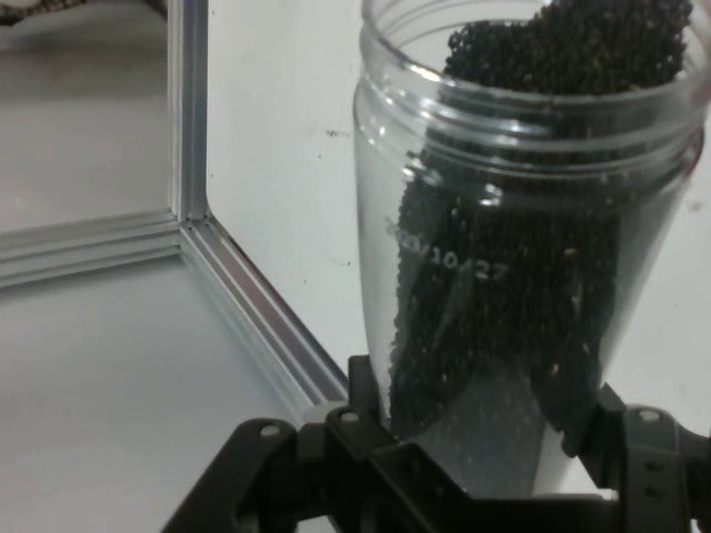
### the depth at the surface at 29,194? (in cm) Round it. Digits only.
124

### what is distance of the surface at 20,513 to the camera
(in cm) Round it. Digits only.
69

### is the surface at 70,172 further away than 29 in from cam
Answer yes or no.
yes

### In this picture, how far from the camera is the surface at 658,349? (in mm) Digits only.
354

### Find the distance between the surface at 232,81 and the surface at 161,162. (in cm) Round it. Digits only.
74

